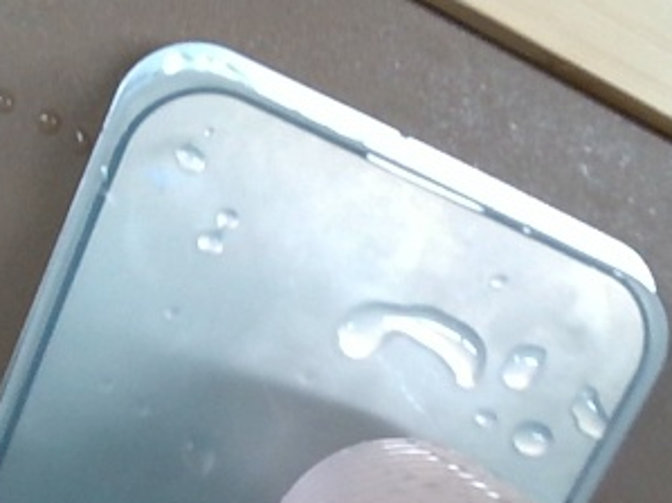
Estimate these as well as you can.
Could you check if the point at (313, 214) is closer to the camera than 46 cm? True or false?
True
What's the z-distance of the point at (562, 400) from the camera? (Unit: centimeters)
Roughly 20.8 cm
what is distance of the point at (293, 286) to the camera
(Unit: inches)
Roughly 7.7 in
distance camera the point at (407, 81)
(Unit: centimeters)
Roughly 23.2 cm
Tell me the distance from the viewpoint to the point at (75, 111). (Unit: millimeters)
Roughly 220 mm
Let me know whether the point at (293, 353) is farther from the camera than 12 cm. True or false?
True
